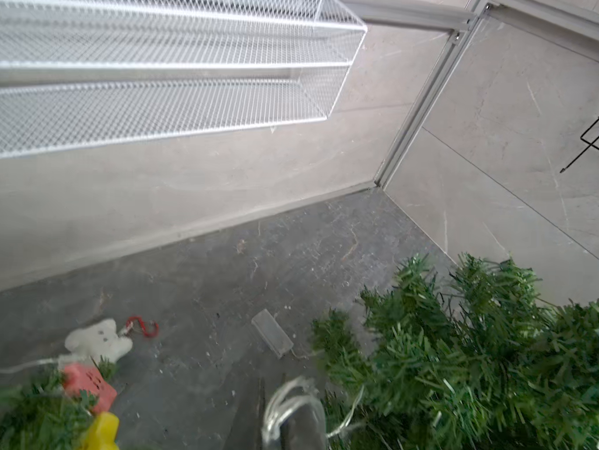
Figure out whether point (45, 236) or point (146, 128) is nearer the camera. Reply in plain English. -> The closer one is point (146, 128).
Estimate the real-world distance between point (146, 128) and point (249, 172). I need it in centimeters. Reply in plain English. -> Roughly 29.8 cm.
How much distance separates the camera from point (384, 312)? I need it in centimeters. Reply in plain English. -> Approximately 30.7 cm.
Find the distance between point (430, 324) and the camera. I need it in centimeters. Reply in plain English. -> Looks like 28.7 cm.
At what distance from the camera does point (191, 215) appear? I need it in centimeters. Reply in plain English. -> Around 61.3 cm.
